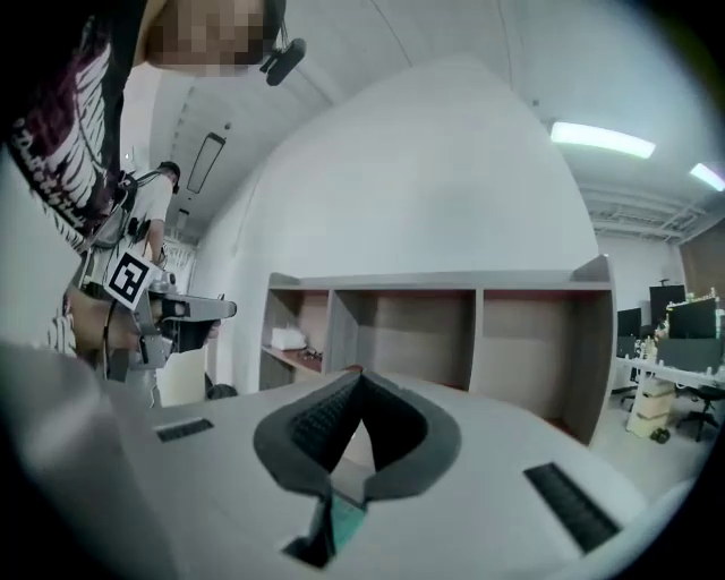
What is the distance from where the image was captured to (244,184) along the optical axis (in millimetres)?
1693

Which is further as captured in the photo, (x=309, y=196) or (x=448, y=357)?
(x=309, y=196)

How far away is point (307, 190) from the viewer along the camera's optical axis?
31.12 inches

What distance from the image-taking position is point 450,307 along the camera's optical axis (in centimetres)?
37.6

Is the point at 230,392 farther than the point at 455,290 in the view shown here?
Yes

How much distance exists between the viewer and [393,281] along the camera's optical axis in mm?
456

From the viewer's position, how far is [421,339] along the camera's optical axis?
396 mm

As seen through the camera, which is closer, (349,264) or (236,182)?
(349,264)

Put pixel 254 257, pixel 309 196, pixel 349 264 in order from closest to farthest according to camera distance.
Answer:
pixel 349 264 < pixel 309 196 < pixel 254 257

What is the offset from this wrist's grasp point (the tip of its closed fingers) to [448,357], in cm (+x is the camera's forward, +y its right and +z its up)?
(25.0, 20.3, -10.8)

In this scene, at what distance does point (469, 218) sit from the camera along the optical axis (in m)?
0.380

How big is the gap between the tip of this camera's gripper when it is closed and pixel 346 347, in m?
0.350

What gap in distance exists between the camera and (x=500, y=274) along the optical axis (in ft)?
1.064

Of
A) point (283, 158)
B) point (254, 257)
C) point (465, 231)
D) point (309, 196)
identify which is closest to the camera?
point (465, 231)

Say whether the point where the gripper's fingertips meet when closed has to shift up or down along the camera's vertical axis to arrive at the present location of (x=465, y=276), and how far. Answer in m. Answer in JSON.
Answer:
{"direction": "up", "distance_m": 0.078}

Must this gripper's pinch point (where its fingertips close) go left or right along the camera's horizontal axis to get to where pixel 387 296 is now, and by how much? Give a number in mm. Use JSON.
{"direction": "right", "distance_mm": 72}

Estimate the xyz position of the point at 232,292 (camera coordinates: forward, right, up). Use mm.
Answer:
(1091, -967, -38)

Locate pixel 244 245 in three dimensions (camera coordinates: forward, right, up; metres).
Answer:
(1.133, -0.908, 0.325)

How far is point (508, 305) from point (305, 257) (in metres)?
0.688

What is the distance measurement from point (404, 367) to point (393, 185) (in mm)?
558

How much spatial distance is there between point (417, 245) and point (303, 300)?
0.457 metres

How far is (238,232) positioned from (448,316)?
1.700m

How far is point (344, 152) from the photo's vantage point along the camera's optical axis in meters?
0.702

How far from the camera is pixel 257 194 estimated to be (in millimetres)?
1243

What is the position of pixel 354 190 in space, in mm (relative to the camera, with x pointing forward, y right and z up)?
(609, -35, 375)

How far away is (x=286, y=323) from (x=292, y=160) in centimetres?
115.0
